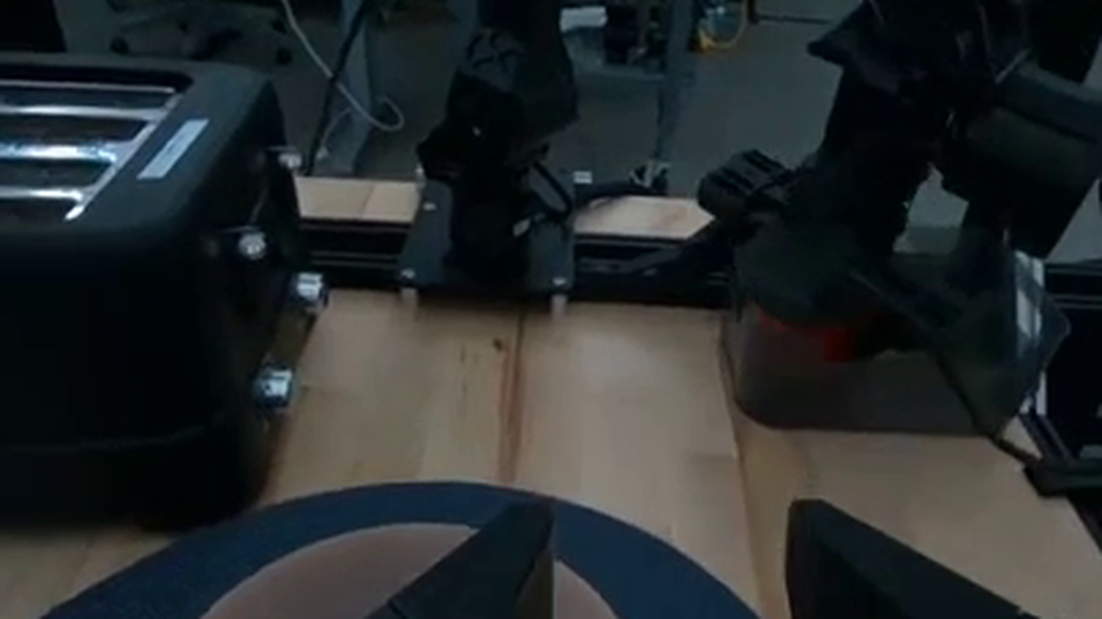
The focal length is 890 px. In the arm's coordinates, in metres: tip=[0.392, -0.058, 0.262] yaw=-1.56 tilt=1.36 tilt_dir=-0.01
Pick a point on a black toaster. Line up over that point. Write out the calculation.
Black toaster: pixel (28, 306)
Going straight down, the gripper lands: below the picture
Error right in the picture: about -0.246 m
Error up in the picture: about 0.250 m
Picture right, in the arm's axes = (cos(yaw), sin(yaw)) = (cos(-1.56), sin(-1.56)) = (0.011, -1.000)
Picture up, in the arm's axes = (-sin(yaw), cos(yaw)) = (1.000, 0.011)
Move = error right * picture right + error up * picture up = -0.246 * (0.011, -1.000) + 0.250 * (1.000, 0.011) = (0.247, 0.249) m
Goal = tip + move = (0.392, -0.058) + (0.247, 0.249) = (0.639, 0.191) m
Distance to move = sqrt(0.247^2 + 0.249^2) = 0.351 m
Lined up before the move (within 0.02 m)? 0.351 >= 0.02, so no
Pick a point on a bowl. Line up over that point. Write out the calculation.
Bowl: pixel (323, 587)
Going straight down, the gripper lands: below the picture
Error right in the picture: about -0.111 m
Error up in the picture: about 0.181 m
Picture right, in the arm's axes = (cos(yaw), sin(yaw)) = (cos(-1.56), sin(-1.56)) = (0.011, -1.000)
Picture up, in the arm's axes = (-sin(yaw), cos(yaw)) = (1.000, 0.011)
Move = error right * picture right + error up * picture up = -0.111 * (0.011, -1.000) + 0.181 * (1.000, 0.011) = (0.180, 0.113) m
Goal = tip + move = (0.392, -0.058) + (0.180, 0.113) = (0.572, 0.055) m
Distance to move = sqrt(0.180^2 + 0.113^2) = 0.213 m
Lined up before the move (within 0.02 m)? 0.213 >= 0.02, so no
